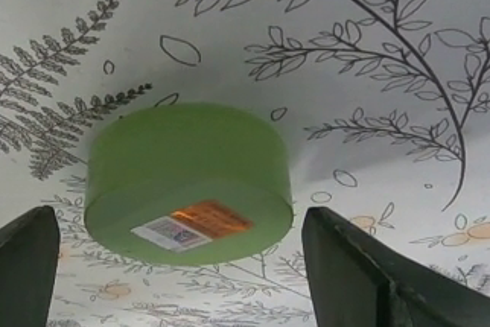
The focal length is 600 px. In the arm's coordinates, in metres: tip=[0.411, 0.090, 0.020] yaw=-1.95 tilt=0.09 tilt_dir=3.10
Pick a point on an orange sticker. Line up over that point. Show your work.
Orange sticker: at (209, 216)
Going straight down, the gripper lands at: (175, 216)
Gap right in the picture ≈ 0.008 m
Gap up in the picture ≈ 0.010 m
Picture right, in the arm's axes = (cos(yaw), sin(yaw)) = (cos(-1.95), sin(-1.95)) = (-0.370, -0.929)
Picture up, in the arm's axes = (-sin(yaw), cos(yaw)) = (0.929, -0.370)
Move = gap right * picture right + gap up * picture up = 0.008 * (-0.370, -0.929) + 0.010 * (0.929, -0.370) = (0.006, -0.011) m
Goal = tip + move = (0.411, 0.090) + (0.006, -0.011) = (0.417, 0.079) m
Length of the move = sqrt(0.006^2 + (-0.011)^2) = 0.013 m
Lined up before the move (within 0.02 m)? 0.013 < 0.02, so yes
